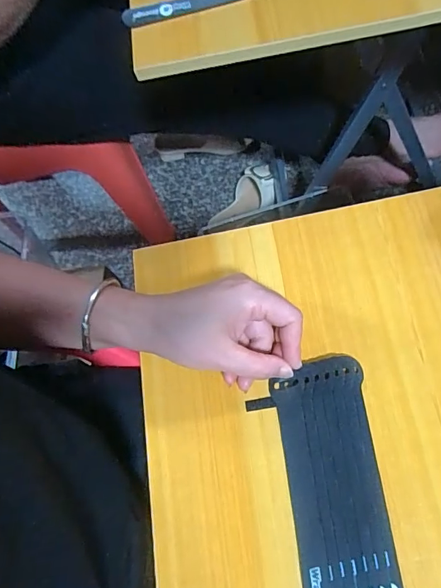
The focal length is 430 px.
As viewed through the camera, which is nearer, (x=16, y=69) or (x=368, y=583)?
(x=368, y=583)

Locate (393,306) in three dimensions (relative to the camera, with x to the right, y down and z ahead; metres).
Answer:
(0.139, 0.012, 0.326)

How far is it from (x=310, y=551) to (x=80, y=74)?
26.66 inches

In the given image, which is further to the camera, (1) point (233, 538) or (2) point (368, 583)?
(1) point (233, 538)

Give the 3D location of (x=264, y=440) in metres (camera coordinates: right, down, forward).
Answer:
(0.034, 0.109, 0.304)

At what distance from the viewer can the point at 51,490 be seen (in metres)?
0.247

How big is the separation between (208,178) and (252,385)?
0.834 meters

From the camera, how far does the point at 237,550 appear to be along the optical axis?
274mm

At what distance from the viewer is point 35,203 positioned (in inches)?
47.85

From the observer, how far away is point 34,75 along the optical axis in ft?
2.251

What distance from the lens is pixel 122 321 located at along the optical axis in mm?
299

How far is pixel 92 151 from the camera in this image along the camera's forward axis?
2.637 ft

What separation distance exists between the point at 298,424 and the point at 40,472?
0.162 metres

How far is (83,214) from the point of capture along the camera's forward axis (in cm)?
115.0

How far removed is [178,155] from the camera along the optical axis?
1125mm

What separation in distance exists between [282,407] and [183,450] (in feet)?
0.260

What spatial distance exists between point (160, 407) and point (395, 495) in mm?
181

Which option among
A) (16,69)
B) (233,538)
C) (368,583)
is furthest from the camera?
(16,69)

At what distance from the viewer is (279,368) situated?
304 mm

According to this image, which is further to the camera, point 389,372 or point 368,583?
point 389,372

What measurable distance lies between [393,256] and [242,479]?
0.699 ft

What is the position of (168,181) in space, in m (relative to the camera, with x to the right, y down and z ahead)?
(-0.109, -0.257, 1.115)

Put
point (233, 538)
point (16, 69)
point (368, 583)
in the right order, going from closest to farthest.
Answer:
point (368, 583) → point (233, 538) → point (16, 69)
